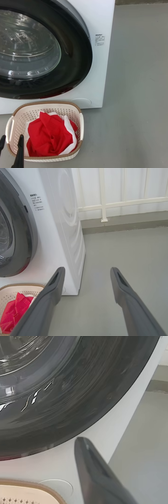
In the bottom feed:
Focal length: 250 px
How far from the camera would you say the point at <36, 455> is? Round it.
49 centimeters
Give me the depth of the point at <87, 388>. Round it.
38 centimeters
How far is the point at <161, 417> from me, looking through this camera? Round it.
121 centimeters
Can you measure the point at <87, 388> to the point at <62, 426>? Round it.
7 centimeters
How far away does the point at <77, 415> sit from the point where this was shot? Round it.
40 centimeters
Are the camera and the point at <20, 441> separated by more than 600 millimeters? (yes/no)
No
